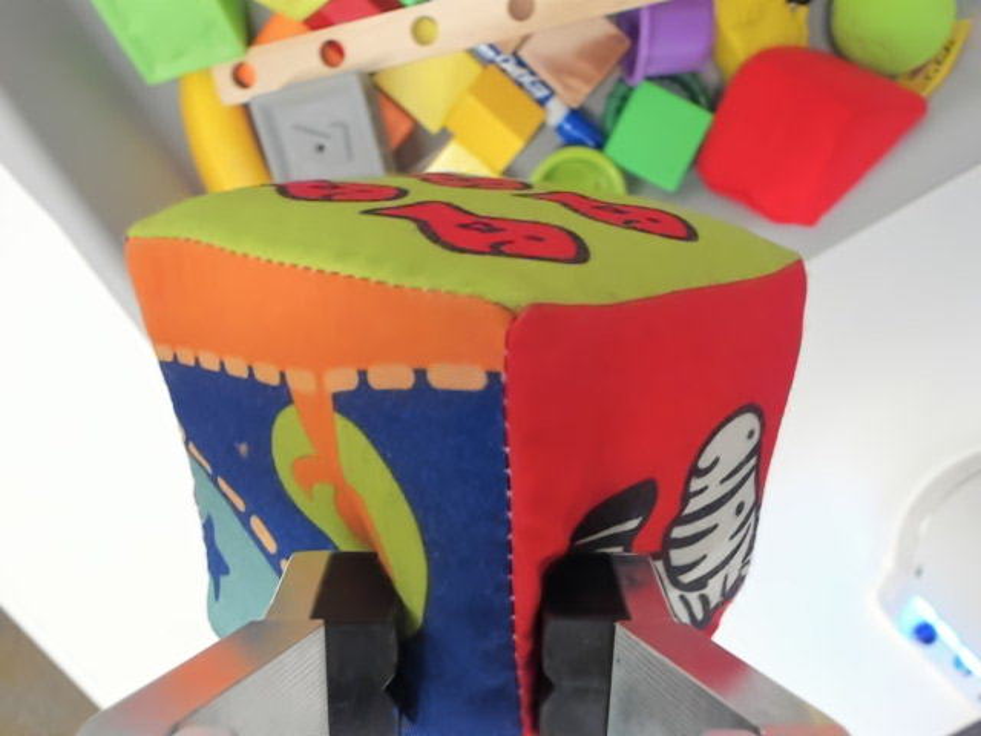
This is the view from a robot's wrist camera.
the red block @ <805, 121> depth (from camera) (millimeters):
384
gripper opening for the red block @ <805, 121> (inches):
3.2
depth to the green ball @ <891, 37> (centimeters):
39.7
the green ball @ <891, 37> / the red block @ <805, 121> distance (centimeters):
6.9
